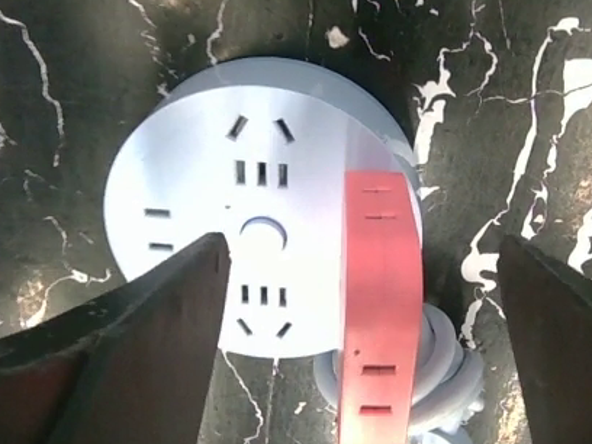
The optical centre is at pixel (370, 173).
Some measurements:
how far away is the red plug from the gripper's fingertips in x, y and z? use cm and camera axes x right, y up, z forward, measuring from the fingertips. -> (0.3, -1.0, -3.0)
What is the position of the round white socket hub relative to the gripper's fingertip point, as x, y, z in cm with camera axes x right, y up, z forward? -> (-5.1, 1.2, 2.4)
